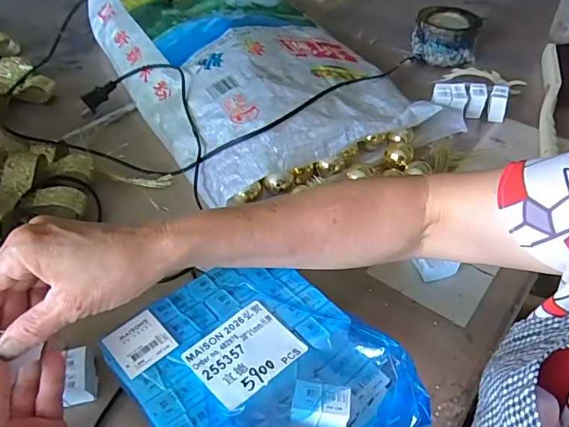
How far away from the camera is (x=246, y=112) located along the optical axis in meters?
0.541

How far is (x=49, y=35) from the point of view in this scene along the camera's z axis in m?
0.919

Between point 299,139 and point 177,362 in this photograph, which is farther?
point 299,139

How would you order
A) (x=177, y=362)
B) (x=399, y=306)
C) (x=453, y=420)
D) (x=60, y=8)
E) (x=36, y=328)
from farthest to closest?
(x=60, y=8), (x=399, y=306), (x=453, y=420), (x=177, y=362), (x=36, y=328)

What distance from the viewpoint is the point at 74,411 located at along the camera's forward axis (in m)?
0.355

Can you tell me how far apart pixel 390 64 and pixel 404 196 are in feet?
2.053

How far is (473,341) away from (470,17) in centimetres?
67.7

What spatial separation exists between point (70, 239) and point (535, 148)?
621 mm

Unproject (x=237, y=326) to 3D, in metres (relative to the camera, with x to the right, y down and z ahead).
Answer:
(-0.035, 0.085, 0.327)

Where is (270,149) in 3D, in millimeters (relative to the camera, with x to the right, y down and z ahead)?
(-15, -69, 495)

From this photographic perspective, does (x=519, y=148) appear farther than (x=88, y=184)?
Yes

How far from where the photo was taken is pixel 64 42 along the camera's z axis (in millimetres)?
858

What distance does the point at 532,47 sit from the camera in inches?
36.56

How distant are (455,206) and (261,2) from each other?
62.1cm

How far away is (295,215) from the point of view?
0.318m

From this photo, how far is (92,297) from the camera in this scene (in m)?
0.270

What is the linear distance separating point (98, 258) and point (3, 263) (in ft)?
0.179

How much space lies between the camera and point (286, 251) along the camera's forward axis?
32.1 centimetres

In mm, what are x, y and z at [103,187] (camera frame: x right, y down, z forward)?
(-223, -30, 568)

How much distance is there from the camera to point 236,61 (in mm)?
614

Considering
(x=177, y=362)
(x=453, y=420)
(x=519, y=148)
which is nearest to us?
(x=177, y=362)

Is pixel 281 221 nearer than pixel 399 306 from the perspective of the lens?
Yes

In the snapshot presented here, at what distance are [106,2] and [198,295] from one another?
65.9 cm
